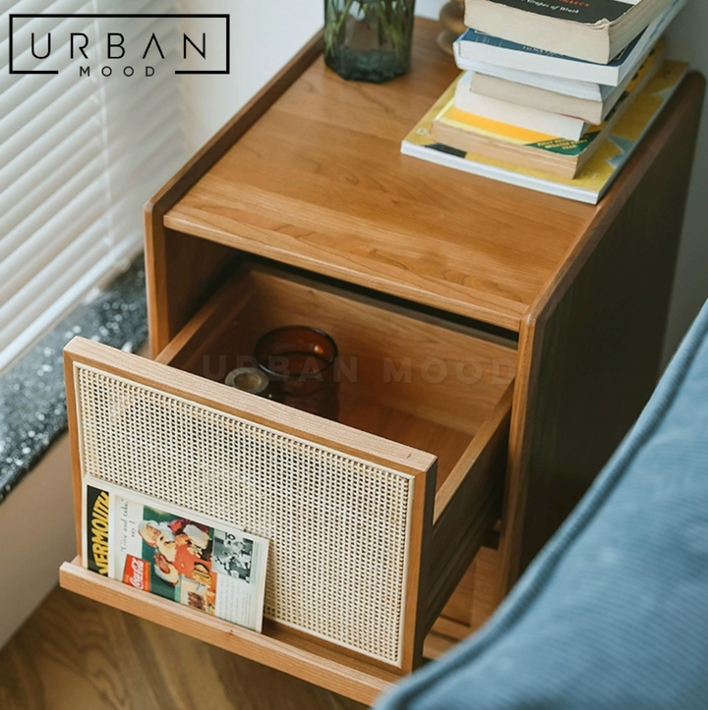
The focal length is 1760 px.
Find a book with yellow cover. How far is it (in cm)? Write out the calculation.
Position in the image: (541, 179)
Opposite edges: (403, 153), (653, 122)
Size in pixels = √((653 - 403)² + (153 - 122)²) = 252 px
True size ≈ 24.3 cm
Distance from the camera = focal length × true size / size in pixels = 1760 × 24.3 / 252 = 169.7 cm
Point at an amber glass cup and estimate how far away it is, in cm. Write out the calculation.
Position in the image: (301, 368)
Opposite edges: (272, 330), (336, 417)
Size in pixels = √((336 - 272)² + (417 - 330)²) = 108 px
True size ≈ 10.6 cm
Distance from the camera = focal length × true size / size in pixels = 1760 × 10.6 / 108 = 172.7 cm
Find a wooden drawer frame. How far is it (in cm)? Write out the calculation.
Position in the image: (430, 520)
Opposite edges: (68, 363), (465, 568)
Size in pixels = √((465 - 68)² + (568 - 363)²) = 447 px
True size ≈ 39.2 cm
Distance from the camera = focal length × true size / size in pixels = 1760 × 39.2 / 447 = 154.3 cm
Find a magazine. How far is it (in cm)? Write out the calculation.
Position in the image: (174, 554)
Opposite edges: (84, 511), (265, 595)
Size in pixels = √((265 - 84)² + (595 - 511)²) = 200 px
True size ≈ 17.6 cm
Distance from the camera = focal length × true size / size in pixels = 1760 × 17.6 / 200 = 154.9 cm
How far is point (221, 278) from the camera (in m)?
1.793
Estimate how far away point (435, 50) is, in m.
1.893
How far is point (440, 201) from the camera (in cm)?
166.8
